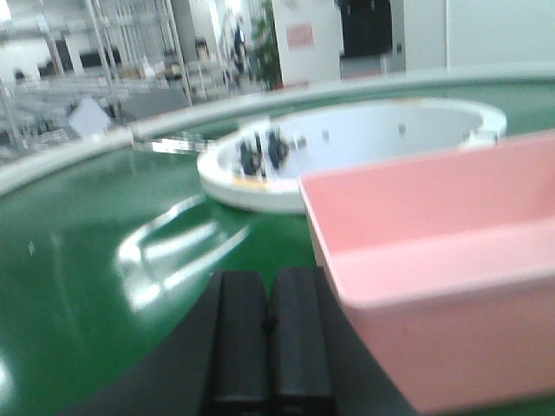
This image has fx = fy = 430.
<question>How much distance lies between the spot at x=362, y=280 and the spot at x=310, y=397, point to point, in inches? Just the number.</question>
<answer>15.0</answer>
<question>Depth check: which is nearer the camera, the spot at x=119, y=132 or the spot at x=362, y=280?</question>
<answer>spot at x=362, y=280</answer>
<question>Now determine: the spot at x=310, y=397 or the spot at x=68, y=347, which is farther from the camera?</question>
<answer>spot at x=68, y=347</answer>
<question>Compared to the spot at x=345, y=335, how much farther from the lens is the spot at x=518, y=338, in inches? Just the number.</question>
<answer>7.0</answer>
